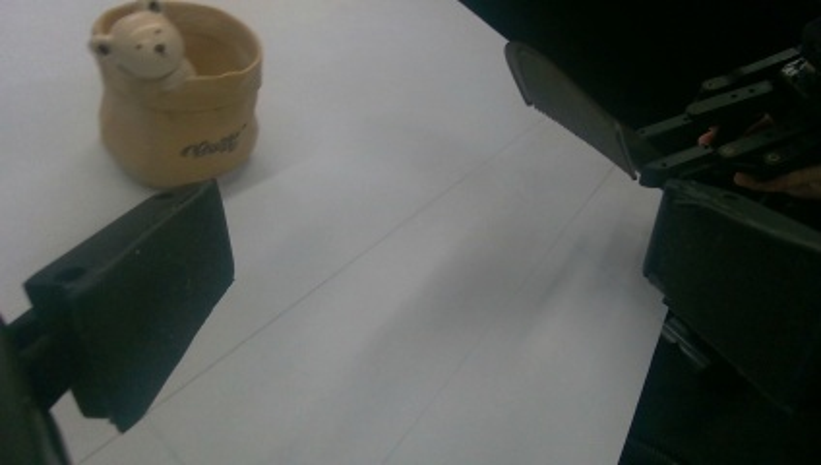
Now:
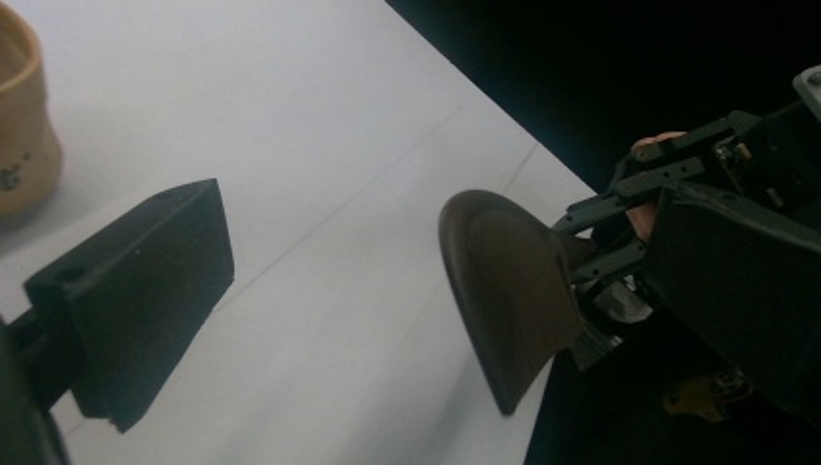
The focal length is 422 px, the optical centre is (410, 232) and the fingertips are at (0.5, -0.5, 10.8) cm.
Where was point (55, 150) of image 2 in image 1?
[255, 125]
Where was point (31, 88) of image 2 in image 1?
[254, 76]
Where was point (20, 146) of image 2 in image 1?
[242, 117]
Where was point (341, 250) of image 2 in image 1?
[457, 220]
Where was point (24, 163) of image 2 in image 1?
[241, 131]
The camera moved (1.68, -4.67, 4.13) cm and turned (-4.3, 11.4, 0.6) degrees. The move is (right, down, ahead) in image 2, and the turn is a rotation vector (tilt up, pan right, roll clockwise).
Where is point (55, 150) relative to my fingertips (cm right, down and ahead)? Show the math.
In image 1: (255, 125)
Lens distortion: small
Corrected for the turn = (255, 125) rotated by (4.3, -11.4, -0.6) degrees = (144, 80)
Shift in x = 144 − 55 = 89 px
Pixels from centre = 144 − 410 = -266 px
Depth = (focal length × move right − pixels from centre × move ahead) ÷ shift = (422 × 1.68 − (-266) × 4.13) ÷ 89 = (708.96 − (-1098.58)) ÷ 89 = 1807.54 ÷ 89 = 20.3 cm
Right of the camera ≈ -17.3 cm
Down from the camera ≈ -4.0 cm
From the fingertips = (right, down, depth) − fingertips = (-17.3, -4.0, 20.3) − (0.5, -0.5, 10.8) = (-17.8, -3.5, 9.5) cm
Between the fingers? no
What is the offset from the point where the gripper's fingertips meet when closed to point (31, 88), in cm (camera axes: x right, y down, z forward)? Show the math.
In image 1: (254, 76)
Lens distortion: small
Corrected for the turn = (254, 76) rotated by (4.3, -11.4, -0.6) degrees = (140, 22)
Shift in x = 140 − 31 = 109 px
Pixels from centre = 140 − 410 = -270 px
Depth = (focal length × move right − pixels from centre × move ahead) ÷ shift = (422 × 1.68 − (-270) × 4.13) ÷ 109 = (708.96 − (-1115.1)) ÷ 109 = 1824.06 ÷ 109 = 16.7 cm
Right of the camera = (x − centre x) × depth ÷ focal length = (31 − 410) × 16.7 ÷ 422 = -15.0 cm
Down from the camera = (y − centre y) × depth ÷ focal length = (88 − 232) × 16.7 ÷ 422 = -5.7 cm
From the fingertips = (right, down, depth) − fingertips = (-15.0, -5.7, 16.7) − (0.5, -0.5, 10.8) = (-15.5, -5.2, 5.9) cm
Between the fingers? no
